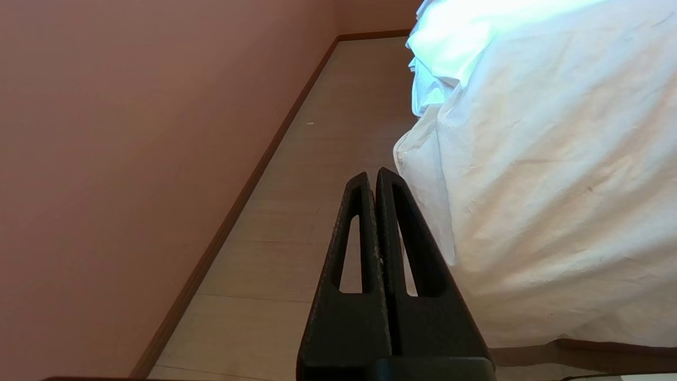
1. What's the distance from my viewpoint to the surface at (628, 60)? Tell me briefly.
From the viewpoint of this photo, the surface at (628, 60) is 0.384 m away.
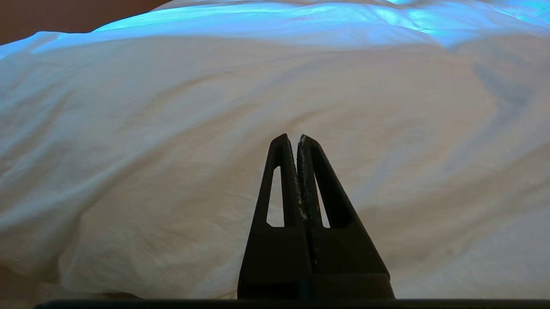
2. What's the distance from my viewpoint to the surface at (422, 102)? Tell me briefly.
From the viewpoint of this photo, the surface at (422, 102) is 0.354 m away.
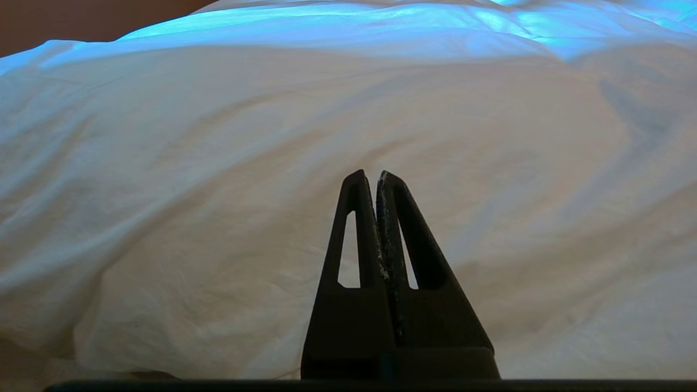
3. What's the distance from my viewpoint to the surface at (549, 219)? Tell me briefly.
From the viewpoint of this photo, the surface at (549, 219) is 0.305 m away.
